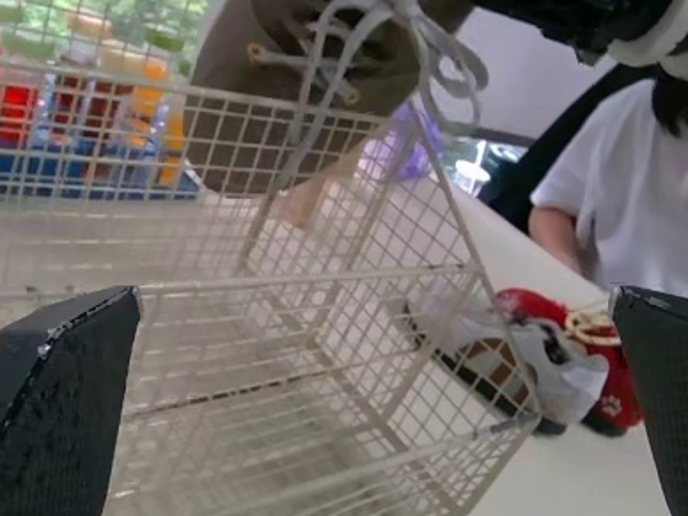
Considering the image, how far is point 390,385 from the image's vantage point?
454 millimetres

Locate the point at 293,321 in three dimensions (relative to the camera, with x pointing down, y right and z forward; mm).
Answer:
(43, -34, 472)

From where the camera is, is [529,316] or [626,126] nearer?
[529,316]

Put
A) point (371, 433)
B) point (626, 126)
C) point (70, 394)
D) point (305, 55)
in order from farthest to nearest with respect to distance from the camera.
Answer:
point (626, 126) → point (371, 433) → point (305, 55) → point (70, 394)

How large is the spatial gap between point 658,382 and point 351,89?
23.5cm

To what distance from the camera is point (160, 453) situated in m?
0.34

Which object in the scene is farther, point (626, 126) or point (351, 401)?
point (626, 126)

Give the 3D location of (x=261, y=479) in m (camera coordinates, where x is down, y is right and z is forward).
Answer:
(0.112, -0.042, 0.352)

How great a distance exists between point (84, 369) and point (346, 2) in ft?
0.74

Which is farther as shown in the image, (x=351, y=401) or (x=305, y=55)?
(x=351, y=401)

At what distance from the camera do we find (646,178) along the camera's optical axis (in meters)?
0.96

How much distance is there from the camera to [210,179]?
374 millimetres

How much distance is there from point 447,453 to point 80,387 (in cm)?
26.8

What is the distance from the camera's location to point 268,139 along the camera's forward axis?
1.107 feet

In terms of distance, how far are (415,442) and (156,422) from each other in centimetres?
15.9

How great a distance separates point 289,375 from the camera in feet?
1.42

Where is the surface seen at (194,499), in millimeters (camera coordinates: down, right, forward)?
(113, -70, 324)

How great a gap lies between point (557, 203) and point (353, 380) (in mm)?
649

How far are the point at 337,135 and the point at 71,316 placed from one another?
27.2 cm

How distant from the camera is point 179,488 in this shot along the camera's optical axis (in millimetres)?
326

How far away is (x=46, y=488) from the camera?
68mm

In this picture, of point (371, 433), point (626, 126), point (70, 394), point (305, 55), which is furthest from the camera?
point (626, 126)

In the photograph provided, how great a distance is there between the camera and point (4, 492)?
0.06m
